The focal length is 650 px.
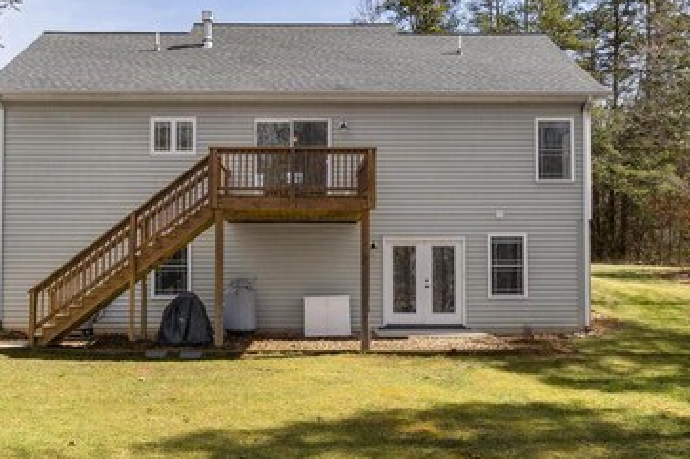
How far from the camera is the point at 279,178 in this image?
39.6ft

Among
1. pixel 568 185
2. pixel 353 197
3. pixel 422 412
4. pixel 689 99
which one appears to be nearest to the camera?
pixel 422 412

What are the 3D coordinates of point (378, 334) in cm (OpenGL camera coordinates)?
(65, -212, -1342)

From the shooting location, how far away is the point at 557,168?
46.7 ft

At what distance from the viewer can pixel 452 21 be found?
33.8 m

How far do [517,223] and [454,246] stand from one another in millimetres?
1422

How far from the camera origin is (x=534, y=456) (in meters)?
6.54

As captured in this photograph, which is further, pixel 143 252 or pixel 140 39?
pixel 140 39

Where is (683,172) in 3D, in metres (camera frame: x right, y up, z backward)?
(15.07, 2.61, -30.09)

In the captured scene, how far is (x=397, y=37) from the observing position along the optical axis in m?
16.8

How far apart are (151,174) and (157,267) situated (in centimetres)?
220

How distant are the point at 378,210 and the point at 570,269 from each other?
169 inches

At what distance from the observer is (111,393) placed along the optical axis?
8350 millimetres

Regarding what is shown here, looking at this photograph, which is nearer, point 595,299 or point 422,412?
point 422,412

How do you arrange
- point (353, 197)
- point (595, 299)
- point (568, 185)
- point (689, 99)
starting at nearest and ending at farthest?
1. point (353, 197)
2. point (568, 185)
3. point (595, 299)
4. point (689, 99)

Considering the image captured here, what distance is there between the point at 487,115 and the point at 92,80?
333 inches

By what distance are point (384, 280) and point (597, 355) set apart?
4.34m

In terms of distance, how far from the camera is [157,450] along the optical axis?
6.22 meters

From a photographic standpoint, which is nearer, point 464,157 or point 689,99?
point 464,157

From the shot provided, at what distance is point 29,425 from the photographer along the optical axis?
671 cm

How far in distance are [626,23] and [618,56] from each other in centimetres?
160

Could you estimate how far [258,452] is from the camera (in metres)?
6.34

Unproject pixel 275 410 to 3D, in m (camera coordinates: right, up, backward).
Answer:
(-0.85, -2.17, -7.89)
